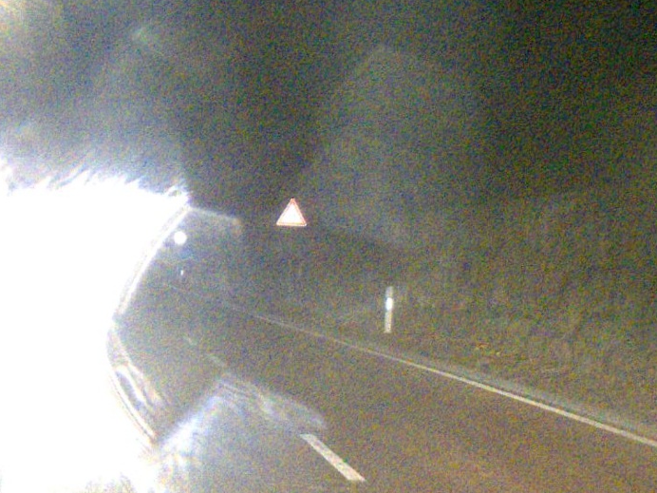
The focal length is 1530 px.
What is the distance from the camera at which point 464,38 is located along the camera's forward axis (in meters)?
37.4

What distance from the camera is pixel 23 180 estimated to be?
2490cm

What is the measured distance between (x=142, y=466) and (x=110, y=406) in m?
5.22

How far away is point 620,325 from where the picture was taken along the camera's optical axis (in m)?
19.3

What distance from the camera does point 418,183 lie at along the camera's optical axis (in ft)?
152

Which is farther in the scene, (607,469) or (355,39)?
(355,39)

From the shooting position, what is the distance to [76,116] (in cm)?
2508

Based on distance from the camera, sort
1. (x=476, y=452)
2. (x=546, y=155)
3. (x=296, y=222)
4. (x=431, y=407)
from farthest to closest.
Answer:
1. (x=296, y=222)
2. (x=546, y=155)
3. (x=431, y=407)
4. (x=476, y=452)

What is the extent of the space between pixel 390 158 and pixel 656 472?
3236 centimetres

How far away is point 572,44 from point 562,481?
20876mm

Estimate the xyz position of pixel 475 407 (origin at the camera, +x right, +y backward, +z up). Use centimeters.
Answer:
(158, -1689, -167)

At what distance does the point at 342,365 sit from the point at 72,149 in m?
19.8

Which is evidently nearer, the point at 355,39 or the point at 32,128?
the point at 32,128

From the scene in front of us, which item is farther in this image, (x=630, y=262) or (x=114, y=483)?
(x=630, y=262)

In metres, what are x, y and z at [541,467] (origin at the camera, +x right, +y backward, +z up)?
(1.64, -12.08, -1.63)

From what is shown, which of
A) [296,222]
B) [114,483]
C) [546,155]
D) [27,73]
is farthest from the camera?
[296,222]

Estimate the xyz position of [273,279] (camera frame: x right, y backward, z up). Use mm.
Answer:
(-1573, -43846, -902)

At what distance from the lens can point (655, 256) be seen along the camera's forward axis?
18.6 metres

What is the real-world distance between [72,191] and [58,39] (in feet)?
7.93

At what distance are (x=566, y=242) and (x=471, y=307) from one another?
468 centimetres

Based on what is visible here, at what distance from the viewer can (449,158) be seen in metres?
43.7

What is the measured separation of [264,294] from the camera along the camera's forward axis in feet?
144

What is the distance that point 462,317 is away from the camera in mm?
26641
